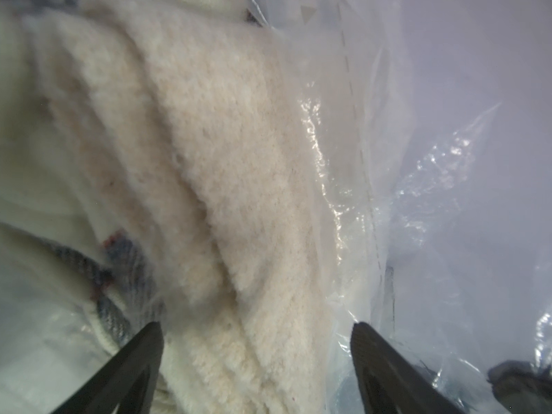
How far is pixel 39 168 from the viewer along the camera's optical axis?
0.071 meters

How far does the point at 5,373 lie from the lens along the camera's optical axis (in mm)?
89

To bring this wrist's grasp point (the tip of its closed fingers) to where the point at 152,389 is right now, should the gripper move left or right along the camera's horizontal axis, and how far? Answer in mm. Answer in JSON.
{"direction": "left", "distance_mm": 40}

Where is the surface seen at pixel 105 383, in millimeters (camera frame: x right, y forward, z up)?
(-46, 60, -45)

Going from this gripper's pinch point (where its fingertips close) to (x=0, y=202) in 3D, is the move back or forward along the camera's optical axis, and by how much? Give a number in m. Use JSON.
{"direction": "back", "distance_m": 0.028}

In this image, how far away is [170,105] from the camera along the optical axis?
2.98 inches

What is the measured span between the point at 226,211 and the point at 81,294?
7.5cm

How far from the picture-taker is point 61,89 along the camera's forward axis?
65 mm

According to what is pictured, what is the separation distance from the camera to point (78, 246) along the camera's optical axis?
0.087 metres

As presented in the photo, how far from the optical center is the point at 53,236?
0.081m

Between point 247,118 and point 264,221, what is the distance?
4.7cm

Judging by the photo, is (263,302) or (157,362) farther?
(263,302)

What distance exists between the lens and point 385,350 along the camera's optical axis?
0.263 feet

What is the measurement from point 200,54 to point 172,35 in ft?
0.036

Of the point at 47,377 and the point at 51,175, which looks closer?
the point at 51,175

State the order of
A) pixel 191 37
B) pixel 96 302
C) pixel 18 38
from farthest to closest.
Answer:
pixel 96 302, pixel 191 37, pixel 18 38

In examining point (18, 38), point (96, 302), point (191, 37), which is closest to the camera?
point (18, 38)

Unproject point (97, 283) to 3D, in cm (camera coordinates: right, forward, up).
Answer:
(-8.2, 10.1, -3.3)

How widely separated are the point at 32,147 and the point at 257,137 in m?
0.081

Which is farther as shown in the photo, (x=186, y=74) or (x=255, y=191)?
(x=255, y=191)

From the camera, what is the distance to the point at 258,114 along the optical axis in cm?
11.0

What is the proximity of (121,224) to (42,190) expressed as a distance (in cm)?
2.6

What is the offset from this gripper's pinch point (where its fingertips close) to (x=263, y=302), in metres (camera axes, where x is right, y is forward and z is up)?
(-0.001, 0.021, 0.005)

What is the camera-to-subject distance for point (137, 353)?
7.3 centimetres

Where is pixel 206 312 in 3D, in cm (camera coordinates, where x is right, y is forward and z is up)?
(-3.1, 10.1, -4.3)

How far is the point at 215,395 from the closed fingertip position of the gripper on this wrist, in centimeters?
4.6
